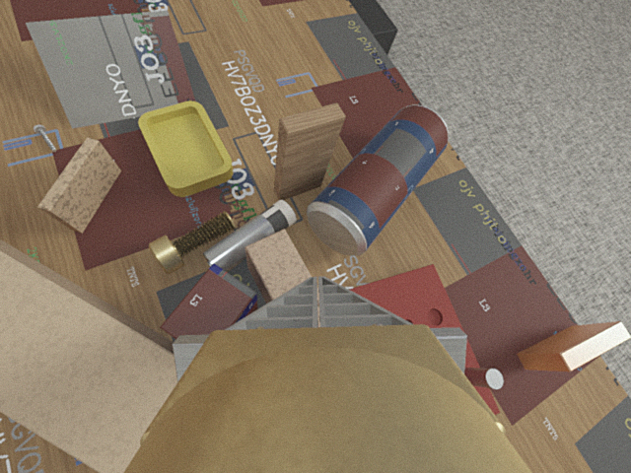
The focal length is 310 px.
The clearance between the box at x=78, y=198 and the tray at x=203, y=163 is 1.0 in.
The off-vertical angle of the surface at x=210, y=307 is 90 deg.
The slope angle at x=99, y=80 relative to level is 36 deg.
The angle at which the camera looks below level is 67 deg.
